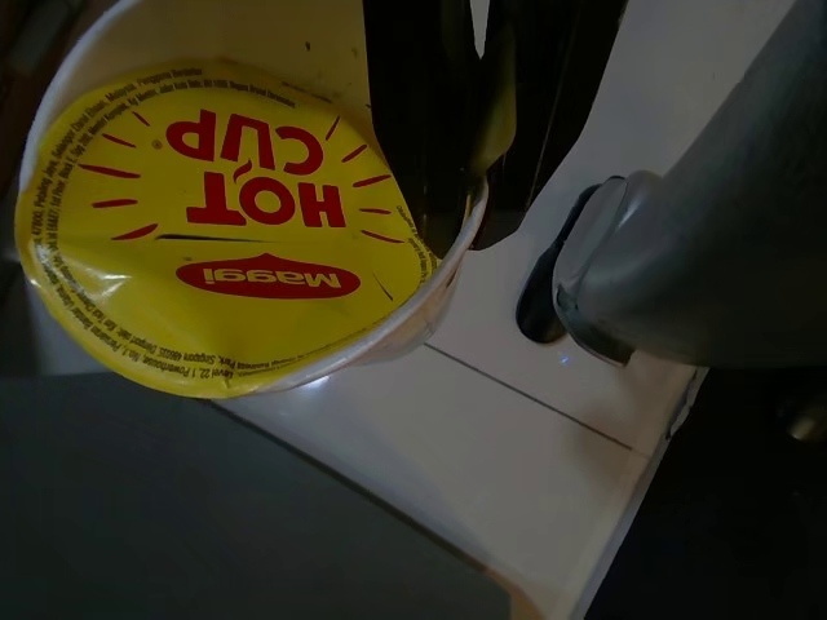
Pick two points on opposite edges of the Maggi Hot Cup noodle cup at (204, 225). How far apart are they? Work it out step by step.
True size ≈ 8.4 cm
Endpoints: (49, 308), (368, 139)
Apparent size = √((368 − 49)² + (308 − 139)²) = 361 px
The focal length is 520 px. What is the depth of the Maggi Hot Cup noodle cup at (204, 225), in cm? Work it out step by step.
Distance = focal length × true size ÷ apparent size = 520 × 8.4 ÷ 361 = 12.1 cm
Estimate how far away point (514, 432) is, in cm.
63.9
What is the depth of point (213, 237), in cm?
11.5
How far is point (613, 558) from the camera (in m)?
0.606
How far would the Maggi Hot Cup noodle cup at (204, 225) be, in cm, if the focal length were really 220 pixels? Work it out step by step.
Distance = focal length × true size ÷ apparent size = 220 × 8.4 ÷ 361 = 5.1 cm
